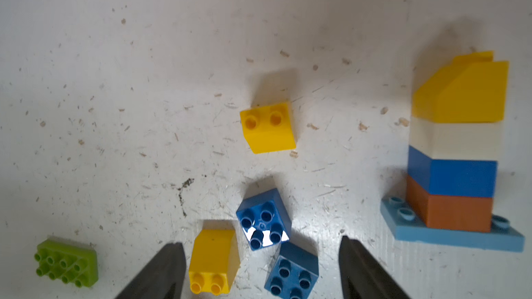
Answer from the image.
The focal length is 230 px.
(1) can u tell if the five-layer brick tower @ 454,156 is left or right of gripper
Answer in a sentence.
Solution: To line up with the five-layer brick tower @ 454,156, the gripper must shift right.
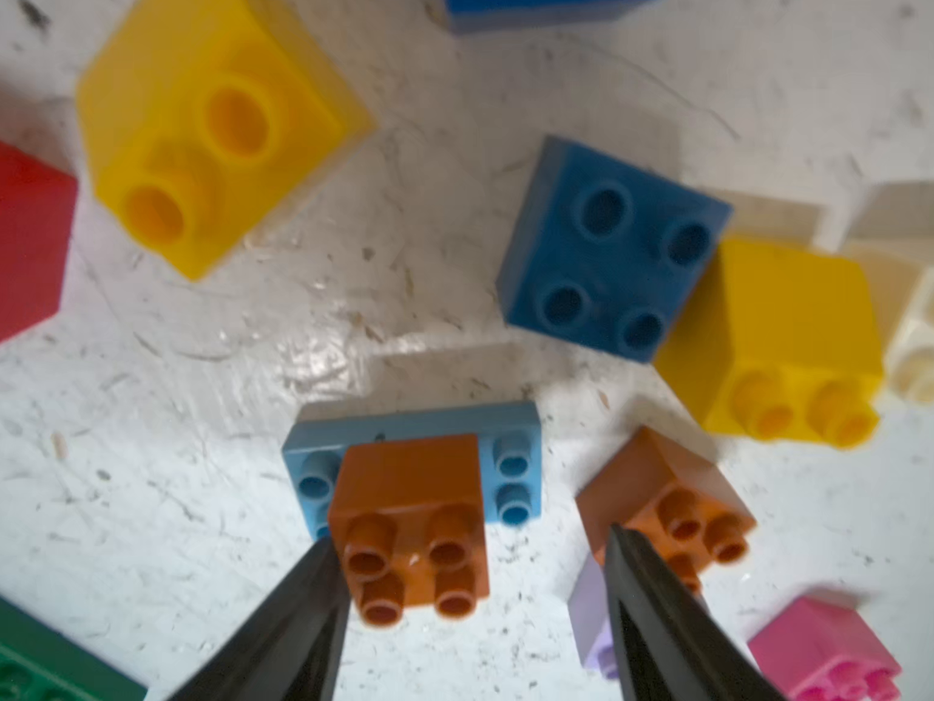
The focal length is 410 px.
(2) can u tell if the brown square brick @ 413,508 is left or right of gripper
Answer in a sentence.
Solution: To line up with the brown square brick @ 413,508, the gripper must shift left.
